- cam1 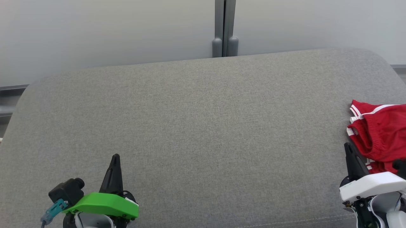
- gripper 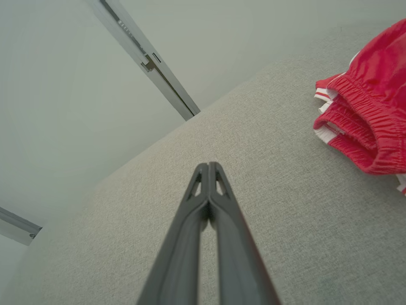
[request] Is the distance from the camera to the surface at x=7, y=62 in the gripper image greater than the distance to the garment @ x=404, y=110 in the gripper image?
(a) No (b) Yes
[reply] b
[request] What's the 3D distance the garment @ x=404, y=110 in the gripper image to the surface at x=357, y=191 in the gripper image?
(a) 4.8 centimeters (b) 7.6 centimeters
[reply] b
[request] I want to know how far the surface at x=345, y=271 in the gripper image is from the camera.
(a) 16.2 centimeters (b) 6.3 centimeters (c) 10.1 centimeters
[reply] a
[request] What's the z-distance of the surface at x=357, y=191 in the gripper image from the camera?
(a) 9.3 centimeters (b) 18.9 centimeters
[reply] b
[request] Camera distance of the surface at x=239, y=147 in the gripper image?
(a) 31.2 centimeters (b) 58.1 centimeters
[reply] a
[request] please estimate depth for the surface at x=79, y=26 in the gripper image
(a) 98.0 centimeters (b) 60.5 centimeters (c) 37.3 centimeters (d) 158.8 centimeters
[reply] b
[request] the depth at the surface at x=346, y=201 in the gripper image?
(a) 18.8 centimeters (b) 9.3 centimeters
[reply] a
